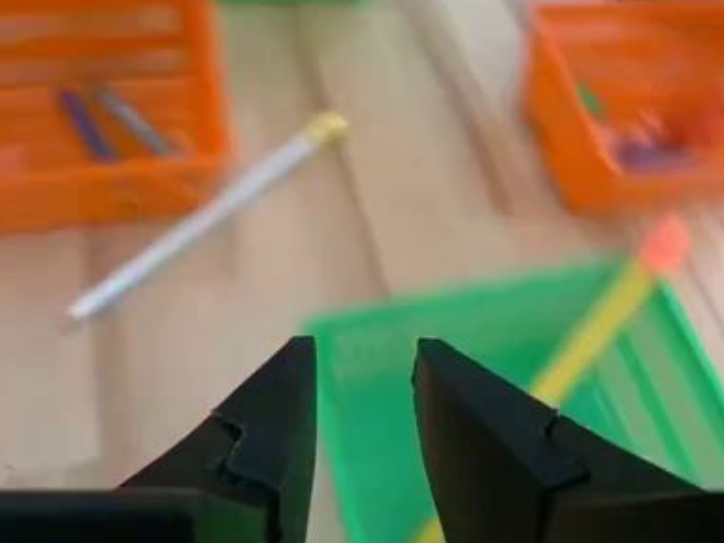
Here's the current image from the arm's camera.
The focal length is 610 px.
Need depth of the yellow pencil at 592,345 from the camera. 9.6 inches
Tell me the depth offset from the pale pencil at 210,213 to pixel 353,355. -1.8 inches
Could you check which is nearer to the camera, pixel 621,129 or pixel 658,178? pixel 658,178
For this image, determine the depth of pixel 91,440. 9.7 inches
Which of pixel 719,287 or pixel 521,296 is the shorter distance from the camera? pixel 521,296
